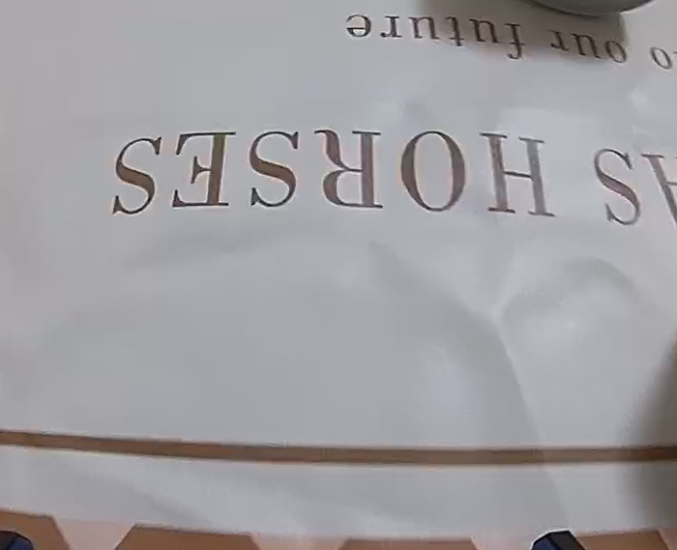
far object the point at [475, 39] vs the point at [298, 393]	The point at [475, 39].
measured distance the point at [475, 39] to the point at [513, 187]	0.067 m.
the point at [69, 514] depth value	0.157 m.
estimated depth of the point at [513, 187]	0.195 m.
